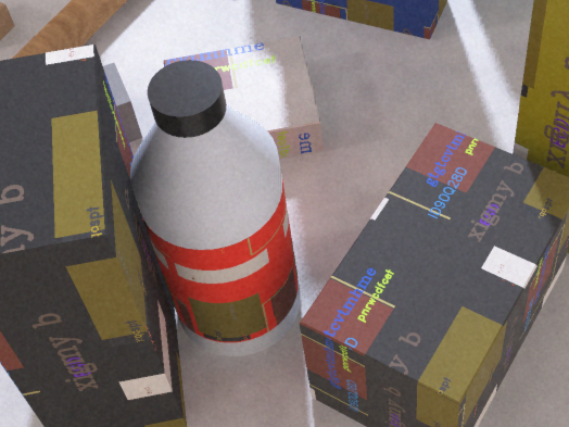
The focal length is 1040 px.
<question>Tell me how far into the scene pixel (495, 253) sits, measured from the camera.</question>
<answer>about 46.2 centimetres</answer>
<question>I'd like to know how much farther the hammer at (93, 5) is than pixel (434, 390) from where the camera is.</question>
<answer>about 22.9 centimetres</answer>
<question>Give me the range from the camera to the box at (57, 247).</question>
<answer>about 37.4 centimetres</answer>
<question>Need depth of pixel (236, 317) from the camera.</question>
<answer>about 50.0 centimetres</answer>
